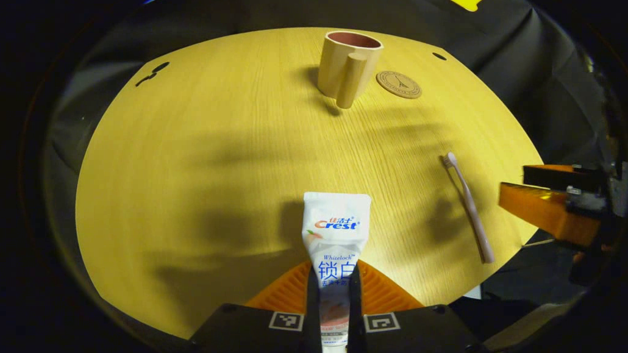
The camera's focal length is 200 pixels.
Operator: which of the spot at [447, 157] and the spot at [334, 289] does the camera see from farther away
Robot: The spot at [447, 157]
Operator: Nearer to camera: the spot at [263, 267], or the spot at [203, 151]?
Robot: The spot at [263, 267]
Operator: Judging from the image, how far is the spot at [264, 223] from the spot at [203, 151]?
Robot: Approx. 109 mm
Operator: How far does the camera sit from the spot at [258, 146]?
Robot: Approx. 190 mm
